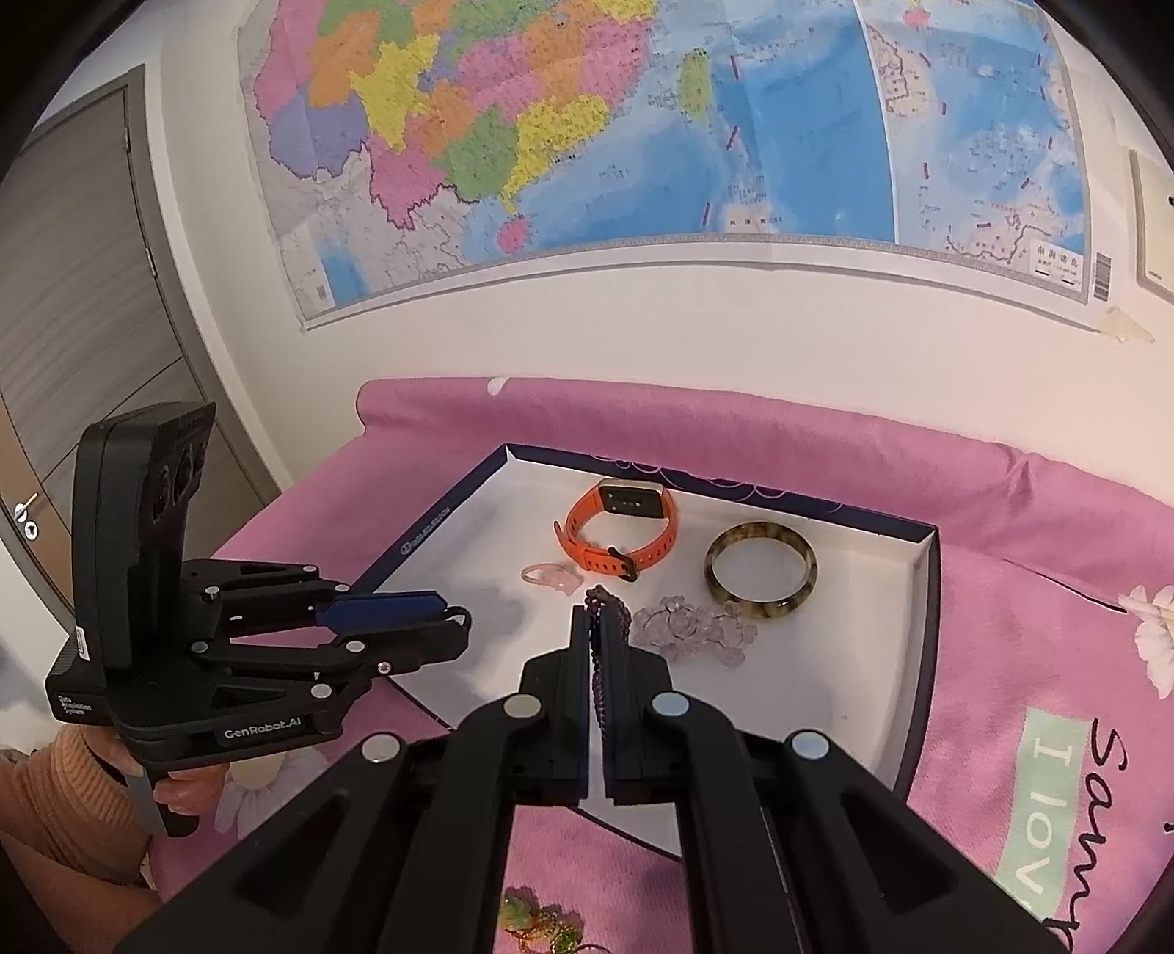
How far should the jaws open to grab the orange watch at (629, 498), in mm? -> 67 mm.
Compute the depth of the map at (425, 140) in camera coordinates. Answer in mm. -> 277 mm.
